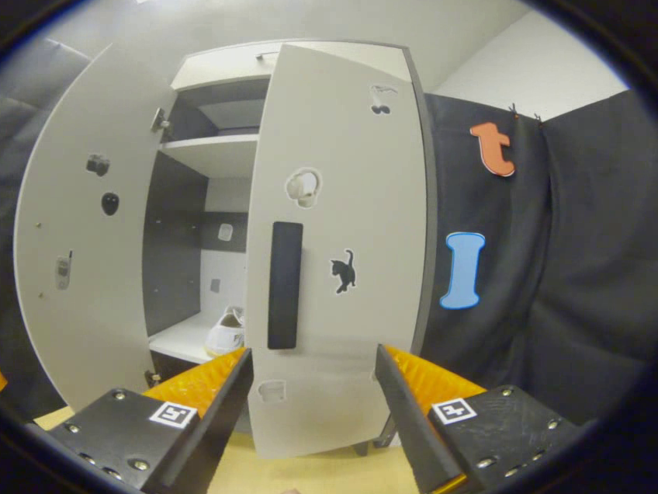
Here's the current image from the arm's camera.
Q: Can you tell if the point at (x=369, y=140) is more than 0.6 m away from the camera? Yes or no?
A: no
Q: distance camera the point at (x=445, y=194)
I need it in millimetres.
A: roughly 830 mm
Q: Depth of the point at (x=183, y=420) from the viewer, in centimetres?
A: roughly 5.4 cm
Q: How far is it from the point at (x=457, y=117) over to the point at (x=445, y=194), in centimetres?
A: roughly 40.9 cm
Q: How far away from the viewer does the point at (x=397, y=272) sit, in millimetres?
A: roughly 322 mm
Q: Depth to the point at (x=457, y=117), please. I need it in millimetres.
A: roughly 814 mm
